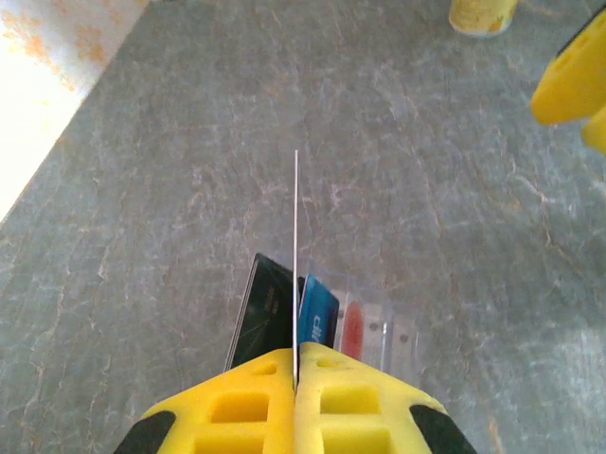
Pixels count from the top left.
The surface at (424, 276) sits thirty-two centimetres from the camera.
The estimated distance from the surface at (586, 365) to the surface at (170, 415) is thirty-two centimetres.
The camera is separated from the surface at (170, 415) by six centimetres.
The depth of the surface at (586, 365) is twenty-seven centimetres.
